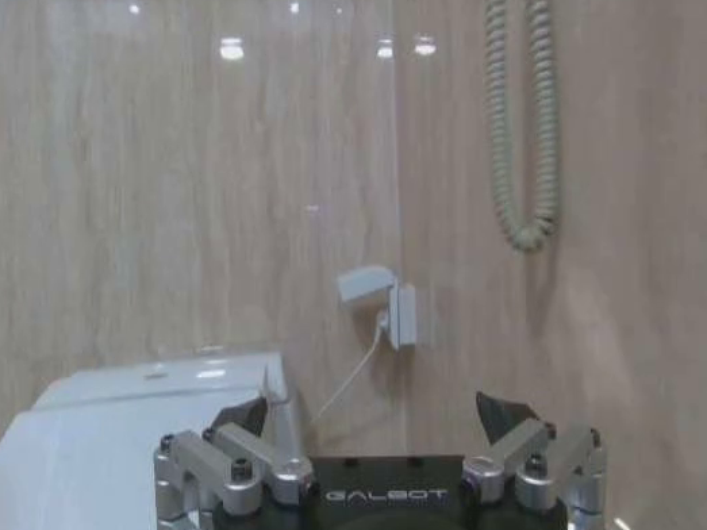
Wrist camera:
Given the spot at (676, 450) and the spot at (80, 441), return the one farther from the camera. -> the spot at (80, 441)
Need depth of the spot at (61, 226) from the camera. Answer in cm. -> 85.2 centimeters
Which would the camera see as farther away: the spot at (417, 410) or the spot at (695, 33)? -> the spot at (417, 410)
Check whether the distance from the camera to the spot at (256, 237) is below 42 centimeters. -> no
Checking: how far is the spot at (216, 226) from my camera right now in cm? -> 88.2 centimeters
